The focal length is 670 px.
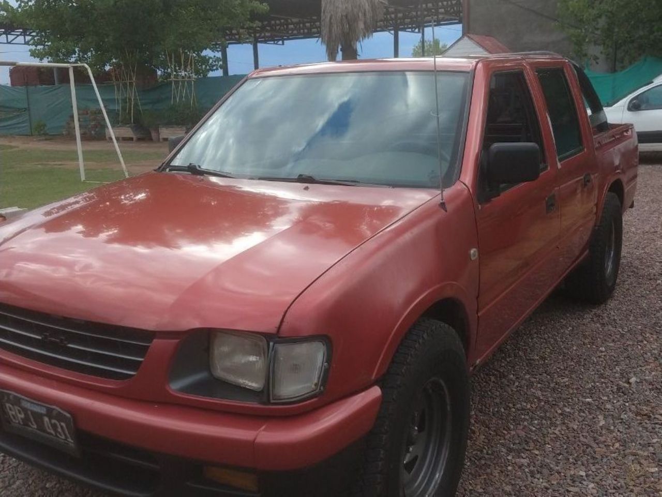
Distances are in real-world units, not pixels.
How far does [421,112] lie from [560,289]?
2.59m

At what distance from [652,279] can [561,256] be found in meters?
2.04

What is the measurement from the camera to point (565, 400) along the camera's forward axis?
347 cm

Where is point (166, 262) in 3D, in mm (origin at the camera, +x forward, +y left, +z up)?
(2104, 517, -46)

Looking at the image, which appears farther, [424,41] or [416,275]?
[424,41]

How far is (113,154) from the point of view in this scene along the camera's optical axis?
1861 cm

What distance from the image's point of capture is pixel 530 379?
3729mm

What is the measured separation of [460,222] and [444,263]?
0.84 ft

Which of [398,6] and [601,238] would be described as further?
[398,6]

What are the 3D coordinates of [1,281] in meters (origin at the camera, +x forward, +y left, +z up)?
(2.21, 1.09, -0.11)

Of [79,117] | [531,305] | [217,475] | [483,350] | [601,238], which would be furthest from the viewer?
[79,117]

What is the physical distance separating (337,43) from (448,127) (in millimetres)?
19005

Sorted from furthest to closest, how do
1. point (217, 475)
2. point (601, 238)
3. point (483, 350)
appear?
point (601, 238)
point (483, 350)
point (217, 475)

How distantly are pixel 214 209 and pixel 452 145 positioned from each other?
3.50 ft

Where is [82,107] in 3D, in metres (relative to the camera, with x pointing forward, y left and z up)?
(25.30, 9.41, 5.33)

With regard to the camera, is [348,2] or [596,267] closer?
[596,267]

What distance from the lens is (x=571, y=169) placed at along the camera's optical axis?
3.86 meters

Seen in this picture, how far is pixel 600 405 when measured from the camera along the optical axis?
3410 mm

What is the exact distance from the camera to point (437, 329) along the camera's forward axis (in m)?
2.31

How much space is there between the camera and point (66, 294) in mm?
2051

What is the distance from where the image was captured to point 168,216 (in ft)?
8.36

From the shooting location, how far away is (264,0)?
28641mm

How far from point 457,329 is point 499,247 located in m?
0.48
